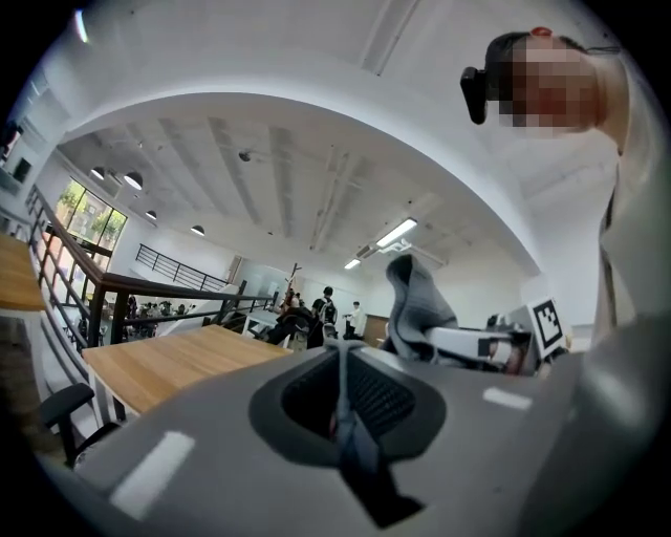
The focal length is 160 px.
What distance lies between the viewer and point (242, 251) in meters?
5.707

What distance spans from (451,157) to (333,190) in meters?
2.373

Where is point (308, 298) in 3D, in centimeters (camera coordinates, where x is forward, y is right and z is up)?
(612.4, -121.8, -117.8)

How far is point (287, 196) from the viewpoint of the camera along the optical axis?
384.0 cm

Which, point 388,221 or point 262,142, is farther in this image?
point 388,221

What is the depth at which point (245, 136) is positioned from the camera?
2179mm

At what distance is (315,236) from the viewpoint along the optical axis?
16.855 feet

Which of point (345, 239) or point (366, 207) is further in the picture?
point (345, 239)

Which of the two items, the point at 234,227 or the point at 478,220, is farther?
the point at 234,227

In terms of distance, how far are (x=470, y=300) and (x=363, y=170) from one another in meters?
3.082

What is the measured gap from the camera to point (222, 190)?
13.216 feet

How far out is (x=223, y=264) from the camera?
18.192 ft

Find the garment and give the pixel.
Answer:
(343, 414)

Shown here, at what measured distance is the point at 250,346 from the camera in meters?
1.136

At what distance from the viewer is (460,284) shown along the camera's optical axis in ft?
9.064

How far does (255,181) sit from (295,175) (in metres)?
1.404

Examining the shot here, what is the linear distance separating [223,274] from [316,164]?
5.577 metres

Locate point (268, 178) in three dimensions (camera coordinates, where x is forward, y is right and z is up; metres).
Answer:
(3.358, -1.723, 2.205)
